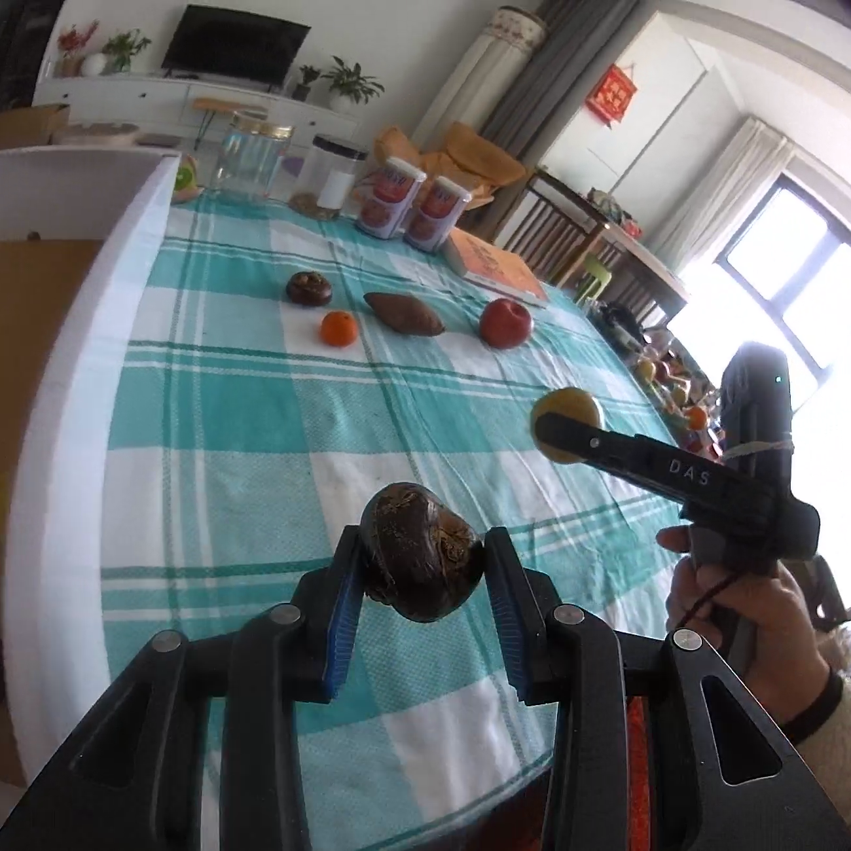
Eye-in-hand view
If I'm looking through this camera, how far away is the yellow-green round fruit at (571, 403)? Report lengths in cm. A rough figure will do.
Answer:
~23 cm.
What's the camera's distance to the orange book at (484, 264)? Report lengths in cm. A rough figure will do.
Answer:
~64 cm.
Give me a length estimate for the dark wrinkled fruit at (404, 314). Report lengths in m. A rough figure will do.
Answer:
~0.07 m.
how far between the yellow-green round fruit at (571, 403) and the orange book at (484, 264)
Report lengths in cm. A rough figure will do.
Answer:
~49 cm.
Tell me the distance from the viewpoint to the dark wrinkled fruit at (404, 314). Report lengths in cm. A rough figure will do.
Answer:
~40 cm.
